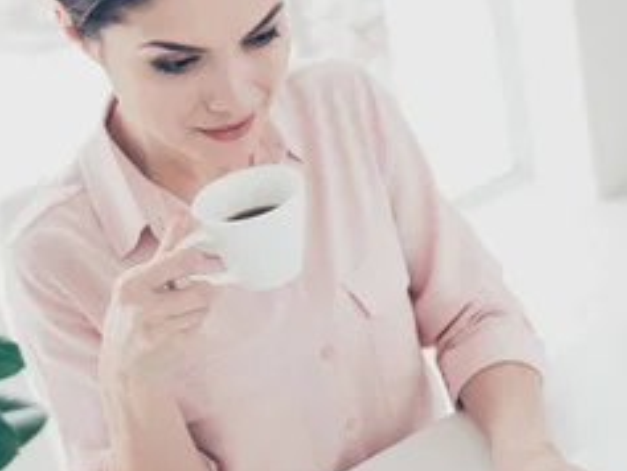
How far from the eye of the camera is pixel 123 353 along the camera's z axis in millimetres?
1090

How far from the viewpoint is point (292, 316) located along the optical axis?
1301 millimetres

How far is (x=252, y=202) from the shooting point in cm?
102

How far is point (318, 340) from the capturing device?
4.30ft

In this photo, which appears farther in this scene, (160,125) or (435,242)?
(435,242)

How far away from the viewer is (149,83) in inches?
45.1

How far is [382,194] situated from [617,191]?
202 cm

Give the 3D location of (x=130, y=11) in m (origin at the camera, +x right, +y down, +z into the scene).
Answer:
(-0.15, -0.19, 1.11)

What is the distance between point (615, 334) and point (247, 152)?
1.39 feet

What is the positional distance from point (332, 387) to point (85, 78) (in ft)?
5.40

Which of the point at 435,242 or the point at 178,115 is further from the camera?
the point at 435,242

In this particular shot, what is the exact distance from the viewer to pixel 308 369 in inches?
51.5

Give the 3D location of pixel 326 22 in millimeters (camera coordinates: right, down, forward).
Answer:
(32, -508, 3184)

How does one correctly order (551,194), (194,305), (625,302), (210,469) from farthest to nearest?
(551,194) → (625,302) → (210,469) → (194,305)

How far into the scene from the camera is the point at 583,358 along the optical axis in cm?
132

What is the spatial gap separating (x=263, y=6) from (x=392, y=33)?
2170 millimetres

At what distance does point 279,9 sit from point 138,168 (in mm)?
233

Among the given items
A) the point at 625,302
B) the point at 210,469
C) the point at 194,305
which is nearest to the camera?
the point at 194,305

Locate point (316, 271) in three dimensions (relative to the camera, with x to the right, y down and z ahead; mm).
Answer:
(3, 36, 1321)

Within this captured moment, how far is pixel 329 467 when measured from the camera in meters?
1.33

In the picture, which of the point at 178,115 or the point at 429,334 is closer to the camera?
the point at 178,115

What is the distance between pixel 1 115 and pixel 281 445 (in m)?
1.61

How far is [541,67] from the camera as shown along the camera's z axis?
3.20m
